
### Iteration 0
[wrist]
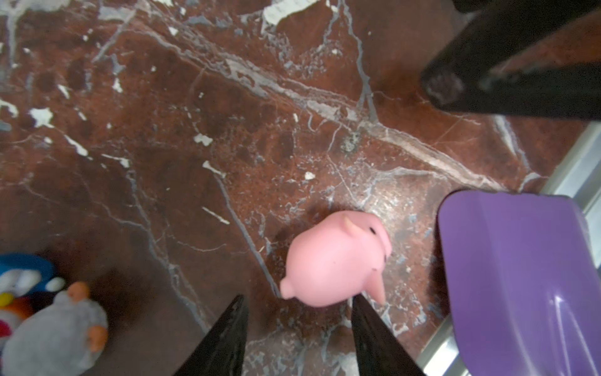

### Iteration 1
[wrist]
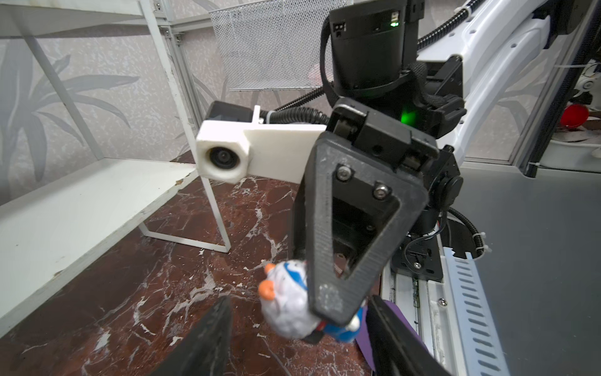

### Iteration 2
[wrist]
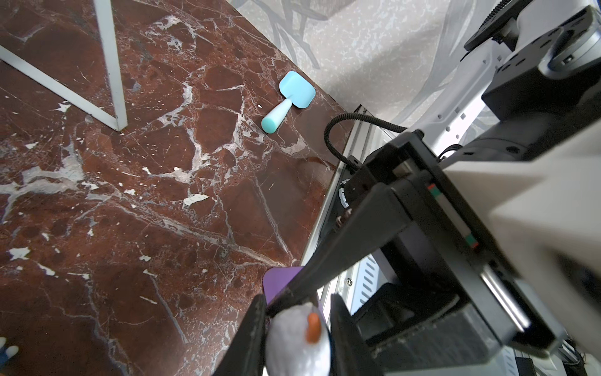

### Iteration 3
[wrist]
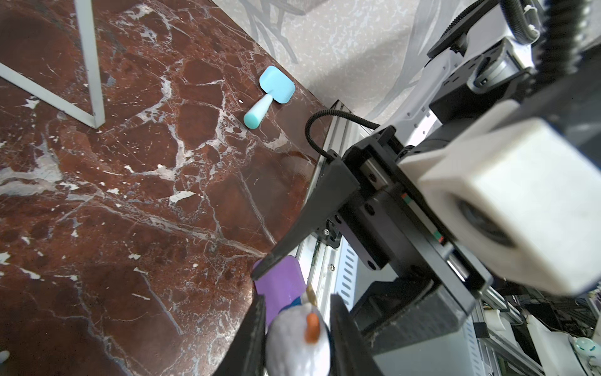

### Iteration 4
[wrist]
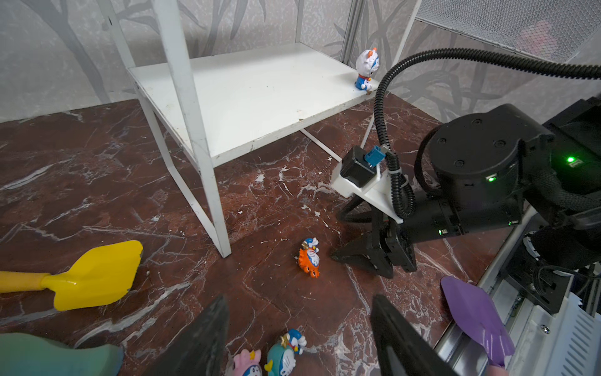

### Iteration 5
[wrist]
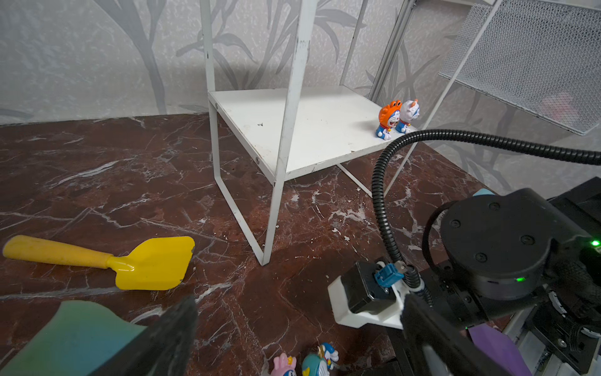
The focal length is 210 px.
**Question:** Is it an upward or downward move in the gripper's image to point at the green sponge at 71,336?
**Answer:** Down

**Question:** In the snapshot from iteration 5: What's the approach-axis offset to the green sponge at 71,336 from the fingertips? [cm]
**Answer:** 6.0cm

